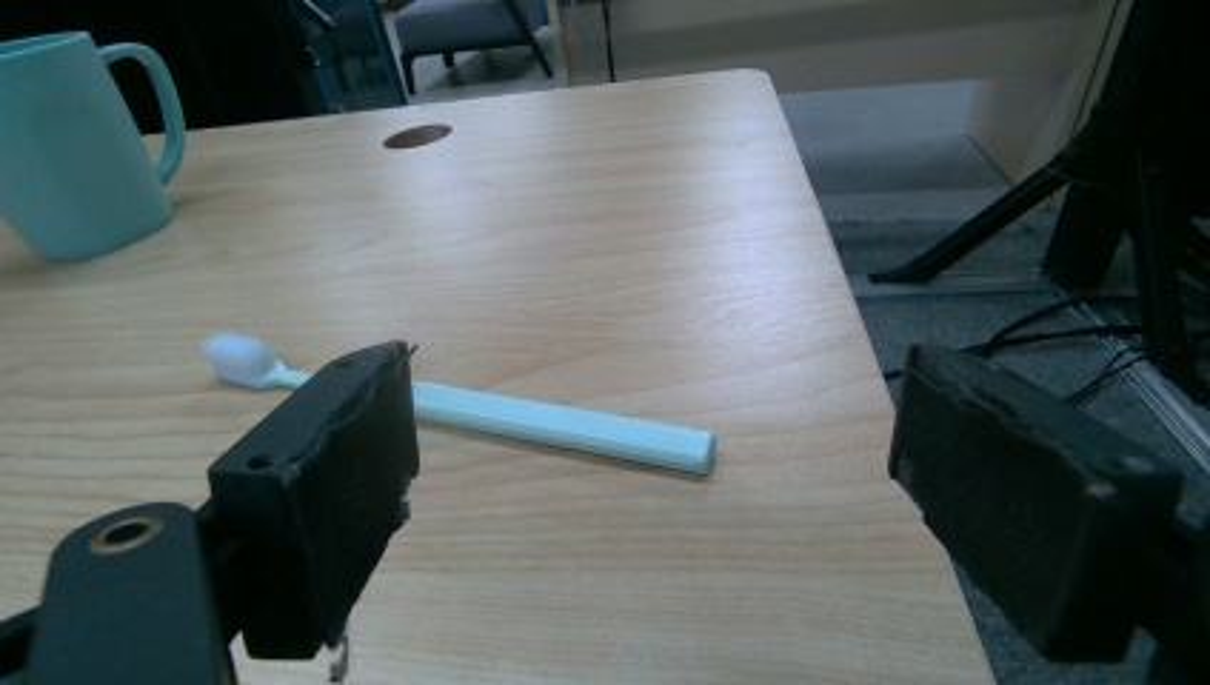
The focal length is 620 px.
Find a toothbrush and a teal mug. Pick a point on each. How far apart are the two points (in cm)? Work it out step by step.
Toothbrush: at (666, 446), depth: about 16.5 cm
Teal mug: at (87, 201), depth: about 32.7 cm
Offset across the image: about 30.8 cm
Depth offset = 32.7 - 16.5 = 16.2 cm
Straight-line distance = sqrt(offset across the image^2 + depth offset^2) = sqrt(30.8^2 + 16.2^2) = 34.8 cm
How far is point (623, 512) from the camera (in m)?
0.158
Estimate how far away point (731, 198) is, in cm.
29.5
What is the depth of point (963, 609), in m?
0.127
